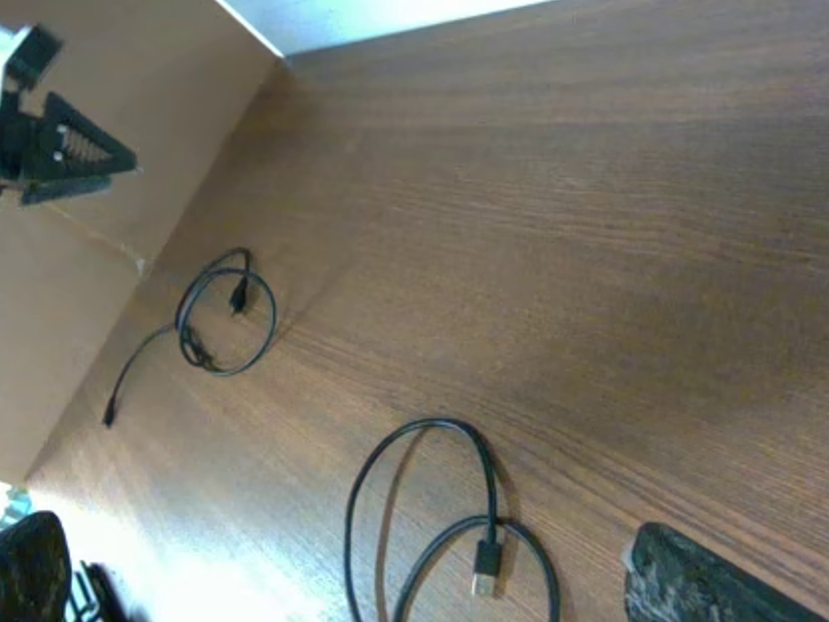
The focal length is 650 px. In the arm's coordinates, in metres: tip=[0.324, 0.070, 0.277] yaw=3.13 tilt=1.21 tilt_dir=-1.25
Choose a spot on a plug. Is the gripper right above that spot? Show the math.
Plug: at (489, 547)
Spot straight below the gripper: below the picture
Gap right in the picture ~ -0.139 m
Gap up in the picture ~ 0.100 m
Picture right, in the arm's axes = (cos(yaw), sin(yaw)) = (cos(3.13), sin(3.13)) = (-1.000, 0.012)
Picture up, in the arm's axes = (-sin(yaw), cos(yaw)) = (-0.012, -1.000)
Move = gap right * picture right + gap up * picture up = -0.139 * (-1.000, 0.012) + 0.100 * (-0.012, -1.000) = (0.138, -0.102) m
New position = tip + move = (0.324, 0.070) + (0.138, -0.102) = (0.462, -0.032) m
Length of the move = sqrt(0.138**2 + (-0.102)**2) = 0.172 m
Lined up (within 0.02 m)? 0.172 >= 0.02, so no
